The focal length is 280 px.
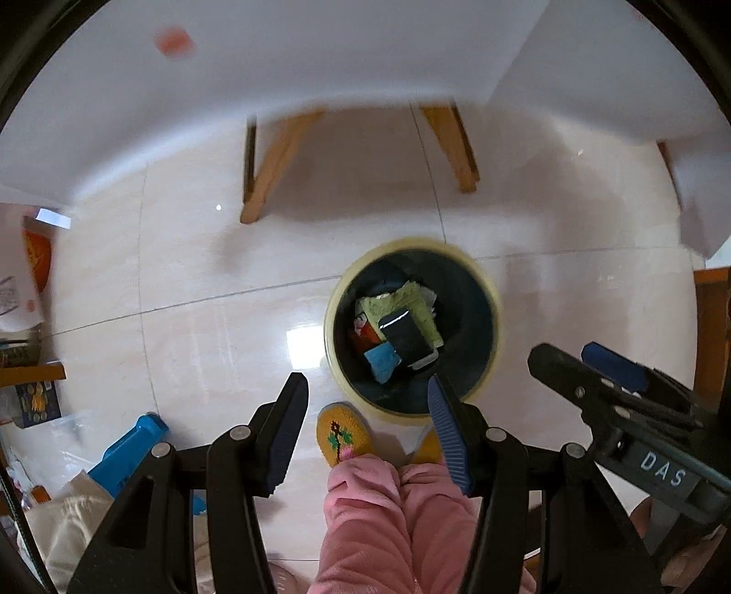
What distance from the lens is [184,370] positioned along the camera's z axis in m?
0.482

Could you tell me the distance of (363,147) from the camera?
495 millimetres

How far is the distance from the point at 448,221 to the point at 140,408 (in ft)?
2.624

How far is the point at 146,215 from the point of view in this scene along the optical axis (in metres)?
0.468

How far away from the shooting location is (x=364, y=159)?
496 mm

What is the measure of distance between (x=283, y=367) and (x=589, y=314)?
71.3 centimetres

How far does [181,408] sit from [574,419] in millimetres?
941

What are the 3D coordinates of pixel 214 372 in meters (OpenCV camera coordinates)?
(-0.293, 0.124, 0.486)

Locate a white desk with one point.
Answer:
(319,60)

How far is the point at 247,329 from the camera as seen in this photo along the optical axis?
0.489m

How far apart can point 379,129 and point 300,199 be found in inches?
8.88

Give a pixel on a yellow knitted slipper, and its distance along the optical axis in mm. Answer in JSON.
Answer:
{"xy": [343, 433], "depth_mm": 474}

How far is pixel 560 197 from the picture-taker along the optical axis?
53.0cm

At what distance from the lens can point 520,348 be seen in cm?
52.2

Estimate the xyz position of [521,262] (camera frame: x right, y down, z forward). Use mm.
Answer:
(329, -98, 521)

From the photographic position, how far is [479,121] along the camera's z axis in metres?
0.526
